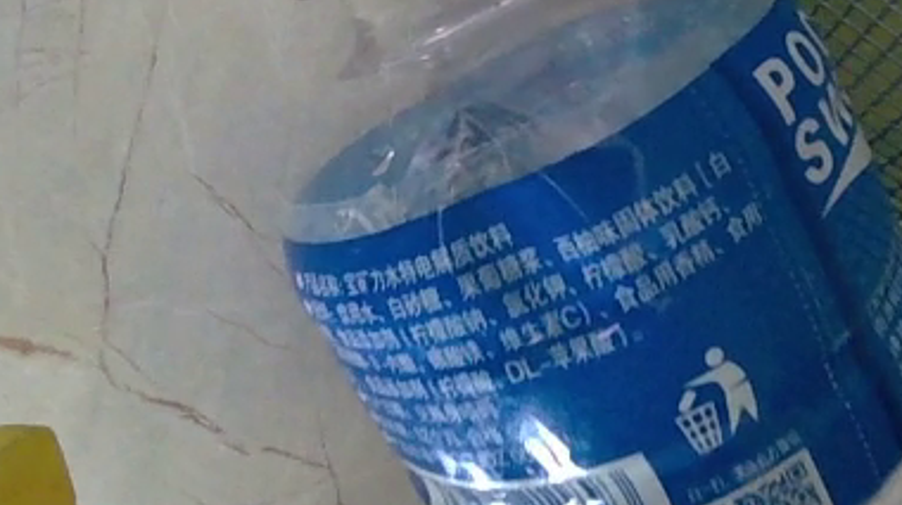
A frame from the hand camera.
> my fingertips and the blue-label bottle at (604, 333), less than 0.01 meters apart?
no
